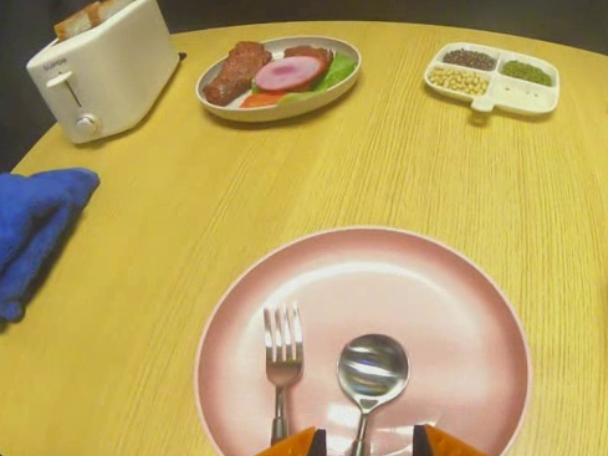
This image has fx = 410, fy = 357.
### how far apart the white toaster located at <103, 67> and the pink plate located at <442, 306>
Use metres.
0.432 m

### how far apart the metal fork located at <282, 355> and the point at <304, 260>
Use metres.
0.075 m

### how far apart the metal spoon located at <371, 368> and the point at <138, 363>
Use metres.
0.166 m

### how far apart the divided snack tray located at <492, 78> and the point at <555, 175>
Use metres.
0.179 m

### how far apart the point at <225, 21> and the point at <521, 31>
Use metres.
0.527 m

### how far apart the point at <151, 365> and the point at <193, 283>
Use metres.
0.077 m

### Tell me the distance from the viewpoint to the pink plate located at <442, 306>. Use metres.
0.239 m

### Looking at this photo, is the divided snack tray located at <492, 78> or the metal fork located at <282, 355> farther from where the picture was taken?
the divided snack tray

